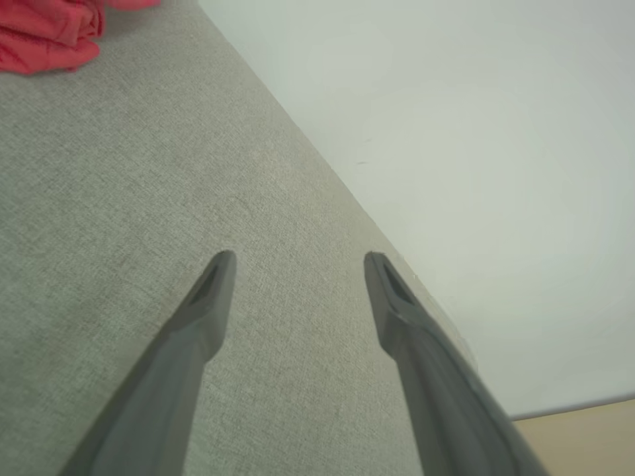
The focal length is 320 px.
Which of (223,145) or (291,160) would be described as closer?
(223,145)

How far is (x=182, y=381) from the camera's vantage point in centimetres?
6.5

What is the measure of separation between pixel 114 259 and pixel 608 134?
2.643 feet

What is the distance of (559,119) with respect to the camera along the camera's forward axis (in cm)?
60.6

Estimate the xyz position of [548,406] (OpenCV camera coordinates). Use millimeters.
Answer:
(822, 599, 1158)

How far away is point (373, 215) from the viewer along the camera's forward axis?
74.5 cm

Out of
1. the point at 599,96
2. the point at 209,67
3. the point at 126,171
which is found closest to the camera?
the point at 126,171

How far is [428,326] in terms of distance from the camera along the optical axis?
0.082 m

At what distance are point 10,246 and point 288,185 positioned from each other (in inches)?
8.71

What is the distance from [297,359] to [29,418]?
150mm

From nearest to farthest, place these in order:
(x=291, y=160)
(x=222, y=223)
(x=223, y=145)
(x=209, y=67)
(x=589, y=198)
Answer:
1. (x=222, y=223)
2. (x=223, y=145)
3. (x=209, y=67)
4. (x=291, y=160)
5. (x=589, y=198)

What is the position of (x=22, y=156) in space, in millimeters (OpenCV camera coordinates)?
(-131, -37, 129)

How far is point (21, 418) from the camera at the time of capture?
99mm

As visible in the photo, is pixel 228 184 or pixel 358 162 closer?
pixel 228 184

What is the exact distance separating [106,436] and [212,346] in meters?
0.034

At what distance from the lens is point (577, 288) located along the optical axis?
0.840 m

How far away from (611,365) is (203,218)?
1.326 meters

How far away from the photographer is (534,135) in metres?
0.624

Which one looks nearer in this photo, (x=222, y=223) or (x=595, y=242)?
(x=222, y=223)

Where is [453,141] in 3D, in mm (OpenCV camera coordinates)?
(256, -182, 638)

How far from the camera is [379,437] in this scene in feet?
0.854

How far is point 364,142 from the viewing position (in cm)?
64.6

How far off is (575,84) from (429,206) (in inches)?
12.24
